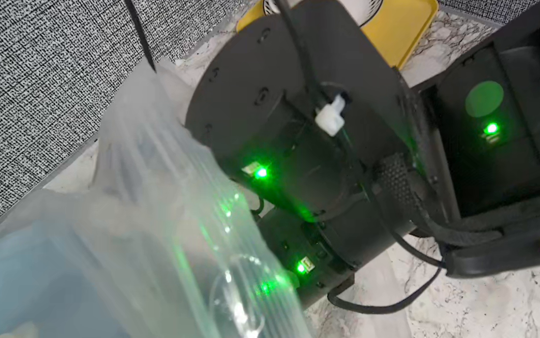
Compute the depth of the spot at pixel [471, 74] in camera coordinates. Report lengths in cm. No need to be exact. About 14 cm.
What's the distance to the spot at pixel [313, 90] from the camera position, in cm? No need to be exact. About 10 cm.
From this vantage point, how far off is the spot at pixel [6, 55], in cm? No need to be exact. About 50 cm.
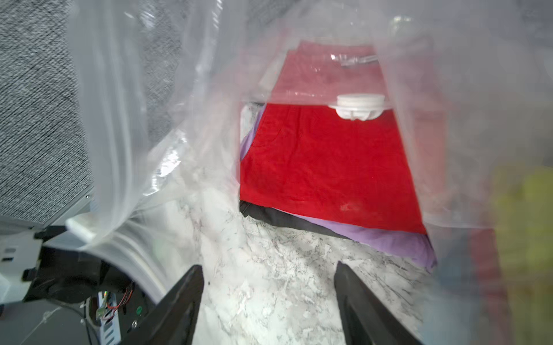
Compute the depth of the spot at pixel [295, 118] in camera coordinates. Report lengths in cm. No need to be exact. About 32 cm.
What's the distance to the red trousers at [323, 167] from the camera position, in cm? No need to be exact. About 27 cm.
From this vantage point, how far off is the spot at pixel [187, 209], in cm? No need to be exact. About 40 cm.
